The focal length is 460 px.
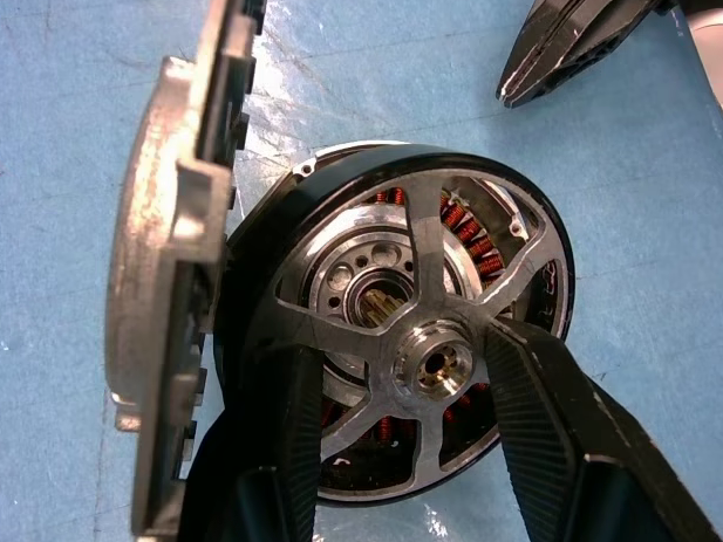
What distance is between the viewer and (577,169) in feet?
0.586

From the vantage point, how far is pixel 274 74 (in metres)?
0.170

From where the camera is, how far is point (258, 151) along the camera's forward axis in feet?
0.543

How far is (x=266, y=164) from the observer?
0.542 ft

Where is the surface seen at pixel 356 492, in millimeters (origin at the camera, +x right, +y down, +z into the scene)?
(-1, 57, 117)

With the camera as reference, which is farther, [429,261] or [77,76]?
[77,76]

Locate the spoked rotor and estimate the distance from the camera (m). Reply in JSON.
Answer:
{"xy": [432, 351], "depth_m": 0.093}

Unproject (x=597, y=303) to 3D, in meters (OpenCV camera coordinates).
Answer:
(0.088, 0.012, 0.173)

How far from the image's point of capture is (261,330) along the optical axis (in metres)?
0.086

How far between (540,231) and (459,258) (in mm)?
19

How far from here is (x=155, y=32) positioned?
168 mm

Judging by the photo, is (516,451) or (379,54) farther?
(379,54)

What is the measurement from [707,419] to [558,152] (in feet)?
0.379

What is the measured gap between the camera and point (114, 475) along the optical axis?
0.147m

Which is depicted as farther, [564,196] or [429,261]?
[564,196]

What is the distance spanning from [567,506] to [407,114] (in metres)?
0.144

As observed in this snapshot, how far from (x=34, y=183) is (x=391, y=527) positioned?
171 mm

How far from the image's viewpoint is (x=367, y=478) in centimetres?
11.8
